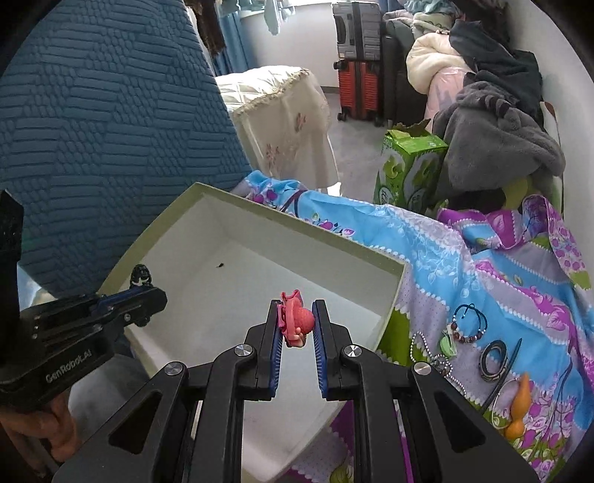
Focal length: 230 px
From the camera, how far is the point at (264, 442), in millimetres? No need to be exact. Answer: 163 mm
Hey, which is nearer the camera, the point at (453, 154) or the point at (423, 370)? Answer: the point at (423, 370)
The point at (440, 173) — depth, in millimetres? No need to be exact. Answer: 545 mm
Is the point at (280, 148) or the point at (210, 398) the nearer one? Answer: the point at (210, 398)
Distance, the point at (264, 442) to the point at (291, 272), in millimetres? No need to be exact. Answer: 198 mm
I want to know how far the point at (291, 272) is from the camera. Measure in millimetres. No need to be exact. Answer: 272 mm
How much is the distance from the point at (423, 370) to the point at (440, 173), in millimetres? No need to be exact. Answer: 669 mm
